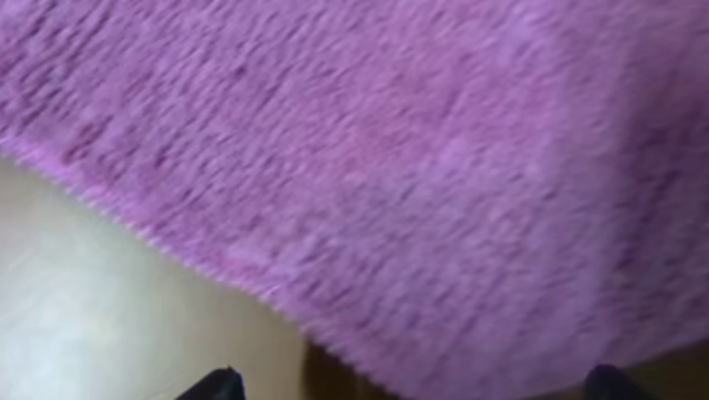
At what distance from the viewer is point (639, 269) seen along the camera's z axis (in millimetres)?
116

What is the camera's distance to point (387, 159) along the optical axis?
12.0cm

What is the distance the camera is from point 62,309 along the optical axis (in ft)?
0.393

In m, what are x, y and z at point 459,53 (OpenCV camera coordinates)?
(0.023, -0.031, 0.122)

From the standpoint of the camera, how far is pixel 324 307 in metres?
0.116

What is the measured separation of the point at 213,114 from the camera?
12.2cm

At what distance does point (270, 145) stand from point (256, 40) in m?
0.022

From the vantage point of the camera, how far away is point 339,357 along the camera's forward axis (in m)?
0.118

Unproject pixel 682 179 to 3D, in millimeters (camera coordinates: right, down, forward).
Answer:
(69, -4, 117)

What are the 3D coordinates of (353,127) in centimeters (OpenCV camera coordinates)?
(0.0, -1.5, 12.2)

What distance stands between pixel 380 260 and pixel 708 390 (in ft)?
0.246

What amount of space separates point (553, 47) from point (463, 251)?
48 mm

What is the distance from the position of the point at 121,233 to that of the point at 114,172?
0.012 metres

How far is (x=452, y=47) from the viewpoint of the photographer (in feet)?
0.401

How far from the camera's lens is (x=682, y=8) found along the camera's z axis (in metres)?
0.122

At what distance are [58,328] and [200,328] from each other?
0.027 meters

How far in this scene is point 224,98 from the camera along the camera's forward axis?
122 millimetres
